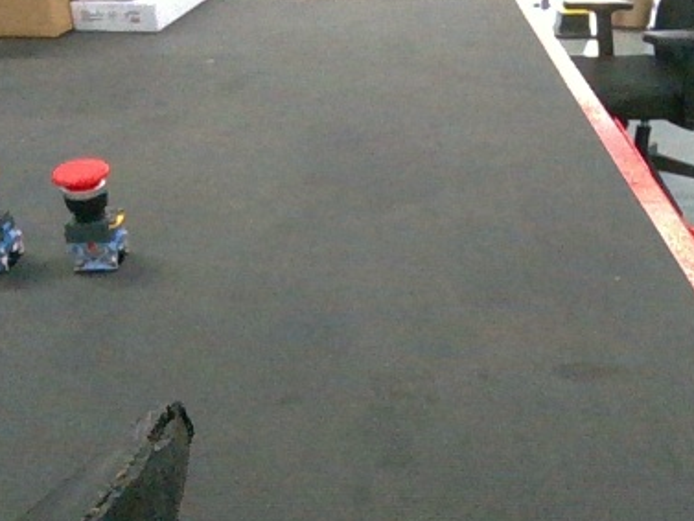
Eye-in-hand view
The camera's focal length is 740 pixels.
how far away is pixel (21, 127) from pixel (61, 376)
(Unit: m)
Around 0.482 m.
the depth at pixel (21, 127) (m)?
Around 0.849 m.
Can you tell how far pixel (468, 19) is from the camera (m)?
Around 1.262 m.
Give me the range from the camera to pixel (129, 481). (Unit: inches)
Around 3.3 in.
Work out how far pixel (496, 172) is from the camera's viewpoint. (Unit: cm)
Around 71.4 cm.
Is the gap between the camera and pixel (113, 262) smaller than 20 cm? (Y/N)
N.
